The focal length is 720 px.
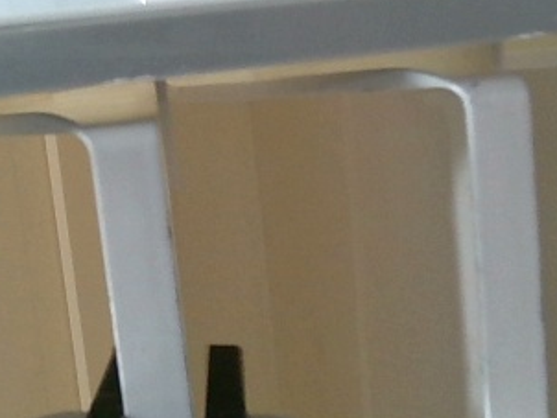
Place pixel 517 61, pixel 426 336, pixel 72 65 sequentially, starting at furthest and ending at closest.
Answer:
1. pixel 426 336
2. pixel 517 61
3. pixel 72 65

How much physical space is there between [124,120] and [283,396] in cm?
22.5

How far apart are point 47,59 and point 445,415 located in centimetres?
12.4

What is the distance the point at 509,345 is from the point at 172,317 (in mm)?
64

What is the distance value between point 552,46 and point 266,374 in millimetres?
215

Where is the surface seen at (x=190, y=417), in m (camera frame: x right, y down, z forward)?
(-0.016, 0.037, 0.130)

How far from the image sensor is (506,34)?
0.398 ft

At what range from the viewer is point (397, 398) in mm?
228

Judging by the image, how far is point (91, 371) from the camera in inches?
10.25

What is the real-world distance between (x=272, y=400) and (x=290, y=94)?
207 mm

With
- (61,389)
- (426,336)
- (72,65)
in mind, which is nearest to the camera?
(72,65)

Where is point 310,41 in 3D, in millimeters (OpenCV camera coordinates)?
(5, -27, 115)

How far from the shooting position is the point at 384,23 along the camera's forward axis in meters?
0.116

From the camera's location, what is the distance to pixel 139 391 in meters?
0.127

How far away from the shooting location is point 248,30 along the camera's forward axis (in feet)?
0.369

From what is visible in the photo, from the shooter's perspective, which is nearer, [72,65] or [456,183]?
[72,65]

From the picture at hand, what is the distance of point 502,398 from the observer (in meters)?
0.143

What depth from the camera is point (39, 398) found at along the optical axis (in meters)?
0.246

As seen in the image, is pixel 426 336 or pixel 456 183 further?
pixel 426 336

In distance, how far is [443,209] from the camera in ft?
0.514

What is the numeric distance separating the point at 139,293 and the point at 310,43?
5.1 cm

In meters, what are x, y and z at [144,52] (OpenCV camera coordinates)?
(-0.021, -0.025, 0.110)
